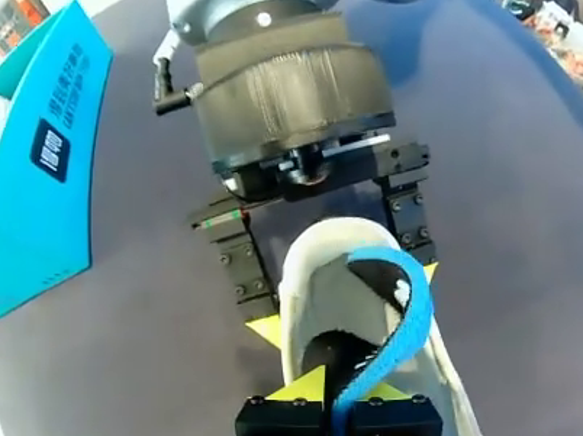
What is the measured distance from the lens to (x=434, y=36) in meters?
0.307

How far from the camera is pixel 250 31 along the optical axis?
0.115 metres

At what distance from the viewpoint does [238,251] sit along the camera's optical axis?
0.549ft

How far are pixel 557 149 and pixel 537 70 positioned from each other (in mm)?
138

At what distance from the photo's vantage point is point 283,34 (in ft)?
0.373

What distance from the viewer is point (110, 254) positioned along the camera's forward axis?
263mm

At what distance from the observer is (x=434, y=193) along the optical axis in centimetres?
23.6

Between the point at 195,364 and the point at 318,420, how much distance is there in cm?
17.8

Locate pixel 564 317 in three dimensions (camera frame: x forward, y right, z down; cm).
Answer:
(17.8, 23.7, 8.3)

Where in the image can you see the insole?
[411, 313]

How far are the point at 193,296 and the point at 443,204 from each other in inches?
8.59

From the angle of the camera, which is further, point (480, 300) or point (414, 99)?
point (414, 99)

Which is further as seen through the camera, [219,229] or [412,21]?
[412,21]

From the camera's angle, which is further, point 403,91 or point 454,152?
point 403,91

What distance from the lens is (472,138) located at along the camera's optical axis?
0.250 meters

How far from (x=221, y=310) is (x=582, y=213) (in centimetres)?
35.7

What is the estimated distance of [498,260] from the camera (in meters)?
0.208

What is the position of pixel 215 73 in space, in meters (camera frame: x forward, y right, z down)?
(0.116, -0.033, -0.061)
